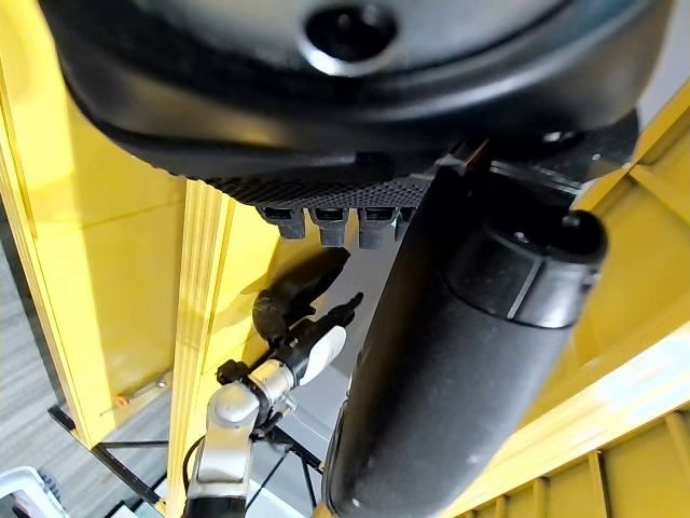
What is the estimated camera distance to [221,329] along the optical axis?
1.639 ft

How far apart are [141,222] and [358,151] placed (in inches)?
29.47

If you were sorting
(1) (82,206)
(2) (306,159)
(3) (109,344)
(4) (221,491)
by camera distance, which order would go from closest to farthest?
(2) (306,159)
(4) (221,491)
(1) (82,206)
(3) (109,344)

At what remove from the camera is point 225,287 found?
1.424 ft

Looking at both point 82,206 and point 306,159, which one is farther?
point 82,206

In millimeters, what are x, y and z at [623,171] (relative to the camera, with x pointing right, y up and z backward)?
(244, 93, -303)

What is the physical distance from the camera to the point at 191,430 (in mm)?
641

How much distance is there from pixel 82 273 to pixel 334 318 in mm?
515

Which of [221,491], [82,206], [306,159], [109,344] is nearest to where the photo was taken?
[306,159]

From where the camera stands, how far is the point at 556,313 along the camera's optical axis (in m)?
0.061

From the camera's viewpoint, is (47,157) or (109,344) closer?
(47,157)

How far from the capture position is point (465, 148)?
6.1 cm

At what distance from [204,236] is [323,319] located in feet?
0.672

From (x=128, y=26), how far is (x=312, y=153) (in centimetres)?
3.2

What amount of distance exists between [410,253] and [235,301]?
0.450m

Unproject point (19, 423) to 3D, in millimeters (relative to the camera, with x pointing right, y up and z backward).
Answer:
(-992, -442, -939)

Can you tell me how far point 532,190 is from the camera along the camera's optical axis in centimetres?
6.0

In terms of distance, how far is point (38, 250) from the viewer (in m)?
0.540

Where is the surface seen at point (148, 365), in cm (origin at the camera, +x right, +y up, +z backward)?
(-62.5, -27.5, -97.0)

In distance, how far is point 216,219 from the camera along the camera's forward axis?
0.353 meters

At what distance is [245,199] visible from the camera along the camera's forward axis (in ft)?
0.308

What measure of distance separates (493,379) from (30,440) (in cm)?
149.2

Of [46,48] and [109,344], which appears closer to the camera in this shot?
[46,48]
